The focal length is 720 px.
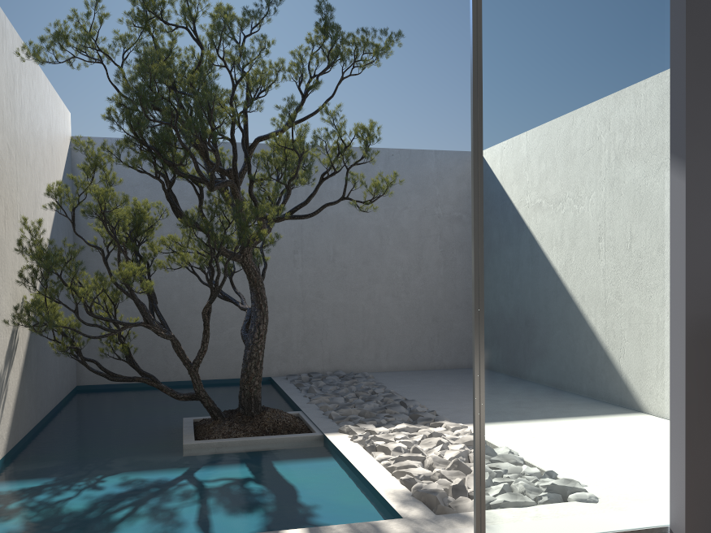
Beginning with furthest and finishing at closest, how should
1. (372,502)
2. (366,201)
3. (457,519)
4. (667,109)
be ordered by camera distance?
(366,201)
(372,502)
(457,519)
(667,109)

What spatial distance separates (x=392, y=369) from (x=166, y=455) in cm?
434

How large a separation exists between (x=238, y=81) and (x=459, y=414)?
10.3ft

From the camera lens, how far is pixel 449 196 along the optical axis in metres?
9.08

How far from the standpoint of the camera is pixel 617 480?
299cm

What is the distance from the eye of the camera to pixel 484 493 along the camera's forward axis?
2.83m

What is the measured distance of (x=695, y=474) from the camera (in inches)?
116

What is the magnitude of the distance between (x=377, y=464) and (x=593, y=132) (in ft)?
7.85

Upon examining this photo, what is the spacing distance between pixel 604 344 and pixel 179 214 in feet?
10.6

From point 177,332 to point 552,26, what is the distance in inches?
247

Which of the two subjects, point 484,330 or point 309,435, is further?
point 309,435

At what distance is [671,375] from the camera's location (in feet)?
9.93

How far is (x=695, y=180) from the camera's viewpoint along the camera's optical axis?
2.97m

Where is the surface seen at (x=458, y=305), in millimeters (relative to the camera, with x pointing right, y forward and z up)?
(1310, 9072, -501)

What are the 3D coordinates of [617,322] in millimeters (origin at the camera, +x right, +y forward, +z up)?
(1110, 3002, -239)

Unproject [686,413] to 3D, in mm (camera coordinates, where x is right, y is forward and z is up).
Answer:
(1381, 2939, -615)

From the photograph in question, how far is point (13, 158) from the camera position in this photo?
526 cm

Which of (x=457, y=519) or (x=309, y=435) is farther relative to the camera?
(x=309, y=435)

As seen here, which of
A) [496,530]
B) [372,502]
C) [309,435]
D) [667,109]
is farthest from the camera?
[309,435]

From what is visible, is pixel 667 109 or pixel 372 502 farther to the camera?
pixel 372 502

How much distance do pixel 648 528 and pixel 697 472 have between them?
0.32m

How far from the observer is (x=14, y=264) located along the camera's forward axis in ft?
17.0

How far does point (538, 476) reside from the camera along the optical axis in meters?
2.90
